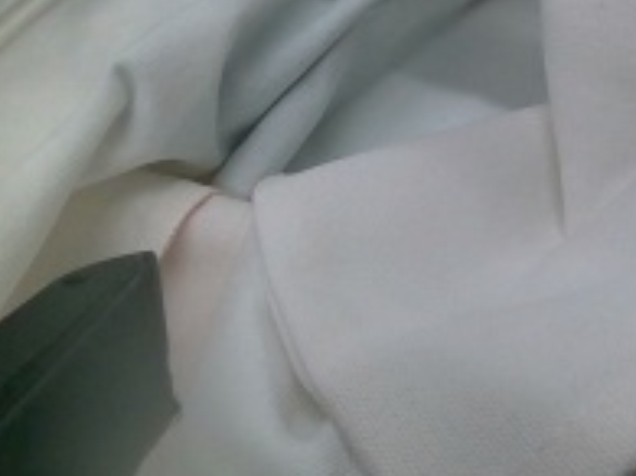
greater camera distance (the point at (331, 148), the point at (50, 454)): The point at (331, 148).
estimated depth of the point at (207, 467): 12.8 cm.
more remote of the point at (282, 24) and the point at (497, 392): The point at (282, 24).
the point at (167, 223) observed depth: 19.4 cm.
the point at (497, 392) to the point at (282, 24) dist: 15.0 cm.
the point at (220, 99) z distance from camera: 21.2 cm.
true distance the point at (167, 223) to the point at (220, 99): 4.2 cm.
